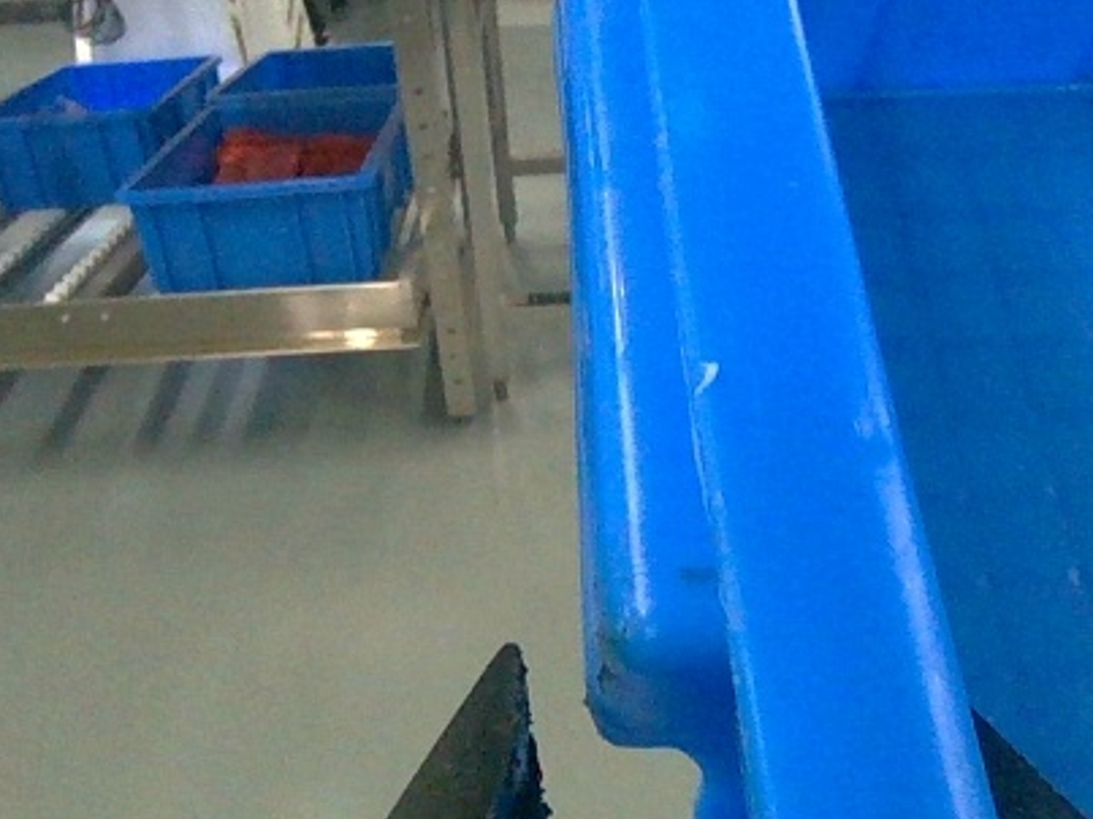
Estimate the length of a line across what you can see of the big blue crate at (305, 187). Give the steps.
True size ≈ 37.2 cm
Edge pixels: (123, 199), (404, 182)
Apparent size = sqrt((404 - 123)^2 + (199 - 182)^2) = 282 px
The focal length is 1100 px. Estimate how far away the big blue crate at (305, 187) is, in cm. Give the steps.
Depth = focal length * true size / apparent size = 1100 * 37.2 / 282 = 145.1 cm
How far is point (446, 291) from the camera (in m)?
1.605
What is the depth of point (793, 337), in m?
0.081
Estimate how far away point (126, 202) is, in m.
1.409
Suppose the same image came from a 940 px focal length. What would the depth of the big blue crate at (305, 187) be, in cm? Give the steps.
Depth = focal length * true size / apparent size = 940 * 37.2 / 282 = 124.0 cm
